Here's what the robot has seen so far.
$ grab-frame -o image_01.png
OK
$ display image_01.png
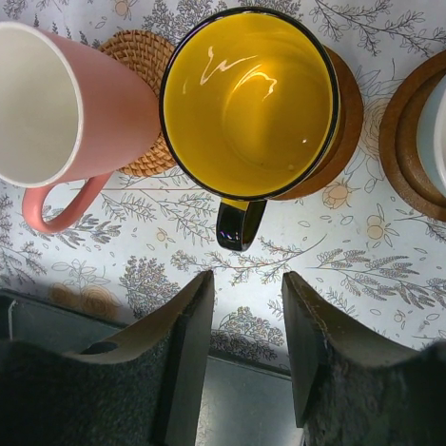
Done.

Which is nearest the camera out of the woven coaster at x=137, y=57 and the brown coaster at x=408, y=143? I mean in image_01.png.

brown coaster

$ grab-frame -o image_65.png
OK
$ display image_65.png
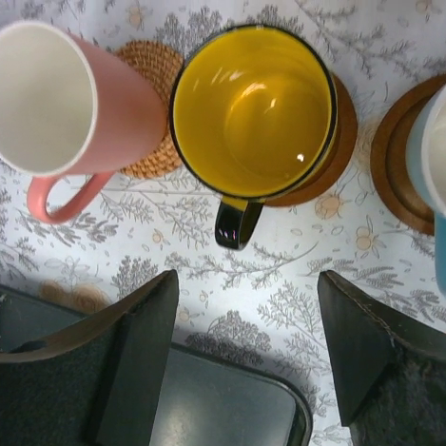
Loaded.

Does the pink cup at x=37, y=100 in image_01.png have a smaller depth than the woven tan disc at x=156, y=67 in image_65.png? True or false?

true

